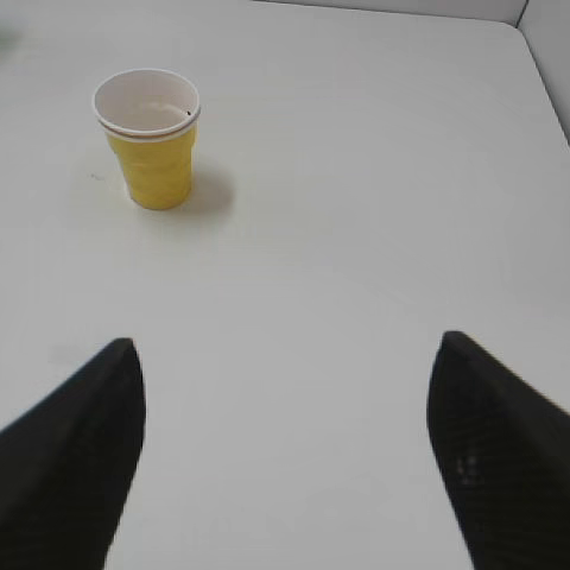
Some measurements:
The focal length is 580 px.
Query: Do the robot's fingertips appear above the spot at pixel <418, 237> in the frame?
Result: No.
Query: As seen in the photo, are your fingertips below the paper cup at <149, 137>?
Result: Yes.
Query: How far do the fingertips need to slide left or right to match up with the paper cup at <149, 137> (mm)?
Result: 86 mm to the left, roughly.
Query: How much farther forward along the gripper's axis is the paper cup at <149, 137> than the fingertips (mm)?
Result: Around 275 mm forward.
